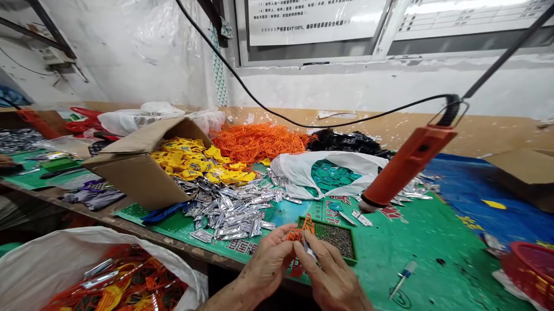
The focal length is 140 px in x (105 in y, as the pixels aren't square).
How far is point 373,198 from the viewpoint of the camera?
9.79 inches

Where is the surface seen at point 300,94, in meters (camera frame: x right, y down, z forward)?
(0.173, -0.495, 0.808)

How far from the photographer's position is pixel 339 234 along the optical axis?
0.35 metres

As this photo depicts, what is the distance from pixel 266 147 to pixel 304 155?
0.23 m

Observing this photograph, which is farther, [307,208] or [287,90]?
[287,90]

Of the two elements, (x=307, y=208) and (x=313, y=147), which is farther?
(x=313, y=147)

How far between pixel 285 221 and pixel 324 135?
0.64 m

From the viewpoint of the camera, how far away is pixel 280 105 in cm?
89.1

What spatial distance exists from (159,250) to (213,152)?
0.44 meters

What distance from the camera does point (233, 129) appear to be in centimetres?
83.0

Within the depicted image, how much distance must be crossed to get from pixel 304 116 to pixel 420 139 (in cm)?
77.6

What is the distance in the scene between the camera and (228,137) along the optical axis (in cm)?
70.1

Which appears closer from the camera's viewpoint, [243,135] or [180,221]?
[180,221]

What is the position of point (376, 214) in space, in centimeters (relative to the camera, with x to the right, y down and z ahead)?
(32.8, 23.7, 42.6)

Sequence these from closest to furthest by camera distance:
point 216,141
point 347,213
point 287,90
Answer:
point 347,213, point 216,141, point 287,90

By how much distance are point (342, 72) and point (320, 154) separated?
58.4 cm

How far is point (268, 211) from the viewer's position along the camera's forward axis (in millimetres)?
428

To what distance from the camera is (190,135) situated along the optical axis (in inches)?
23.36

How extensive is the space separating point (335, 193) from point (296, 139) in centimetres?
38.5

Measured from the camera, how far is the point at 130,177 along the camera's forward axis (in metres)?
0.34

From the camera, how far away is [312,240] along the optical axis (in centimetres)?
22.8

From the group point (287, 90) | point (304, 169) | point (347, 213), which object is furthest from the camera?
point (287, 90)

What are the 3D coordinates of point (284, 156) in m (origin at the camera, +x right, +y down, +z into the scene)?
(0.060, -0.006, 0.619)
